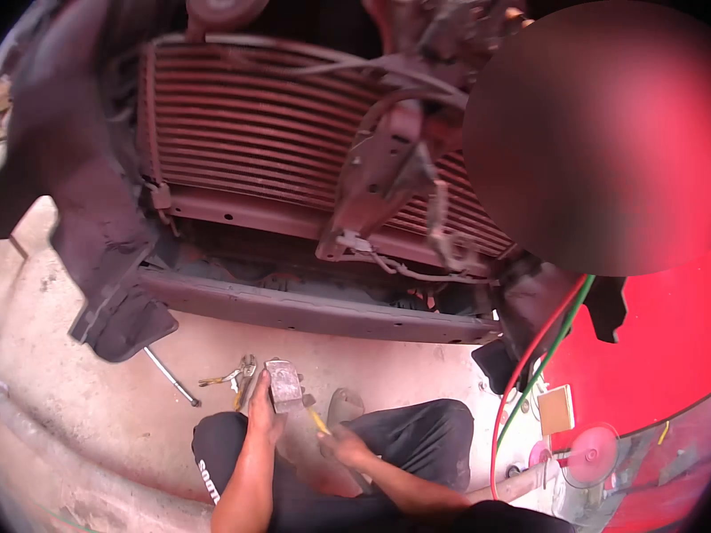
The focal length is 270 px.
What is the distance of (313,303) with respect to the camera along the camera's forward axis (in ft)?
1.41

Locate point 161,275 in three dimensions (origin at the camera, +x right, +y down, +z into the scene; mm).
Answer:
(-313, 12, 358)

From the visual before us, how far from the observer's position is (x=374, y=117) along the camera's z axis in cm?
22.1

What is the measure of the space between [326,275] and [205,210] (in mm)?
400

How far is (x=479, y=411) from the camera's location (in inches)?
41.22

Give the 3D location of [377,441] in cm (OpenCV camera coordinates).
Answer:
(6.0, 44.0, 57.9)

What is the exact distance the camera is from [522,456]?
966 mm

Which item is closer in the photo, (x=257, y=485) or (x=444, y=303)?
(x=257, y=485)

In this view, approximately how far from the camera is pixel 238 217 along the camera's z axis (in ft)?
1.24

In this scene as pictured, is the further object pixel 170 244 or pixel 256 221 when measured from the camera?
pixel 170 244

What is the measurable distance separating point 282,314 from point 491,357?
0.52 metres

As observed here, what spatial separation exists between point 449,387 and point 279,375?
91.3cm

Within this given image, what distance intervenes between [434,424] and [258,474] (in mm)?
389

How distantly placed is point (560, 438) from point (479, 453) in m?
0.69

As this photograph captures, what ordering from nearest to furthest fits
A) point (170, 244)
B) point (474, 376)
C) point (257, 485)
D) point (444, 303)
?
point (257, 485), point (170, 244), point (444, 303), point (474, 376)

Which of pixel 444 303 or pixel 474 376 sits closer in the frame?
pixel 444 303

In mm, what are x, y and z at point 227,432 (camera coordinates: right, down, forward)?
(-232, 303, 388)

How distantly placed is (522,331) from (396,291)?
37.5 centimetres

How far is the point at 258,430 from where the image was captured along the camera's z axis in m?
0.39

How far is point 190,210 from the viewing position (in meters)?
0.35

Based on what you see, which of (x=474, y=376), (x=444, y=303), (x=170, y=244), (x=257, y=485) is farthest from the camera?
(x=474, y=376)

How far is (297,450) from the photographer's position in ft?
2.39

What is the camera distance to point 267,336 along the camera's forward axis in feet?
3.12
